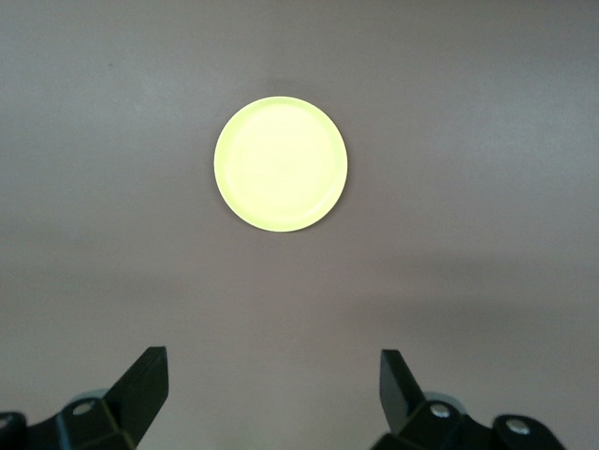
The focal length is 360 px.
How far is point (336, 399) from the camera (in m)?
0.579
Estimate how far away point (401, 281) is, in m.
0.544
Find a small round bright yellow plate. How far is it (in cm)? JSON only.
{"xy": [279, 155], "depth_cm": 51.3}
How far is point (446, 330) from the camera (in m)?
0.554
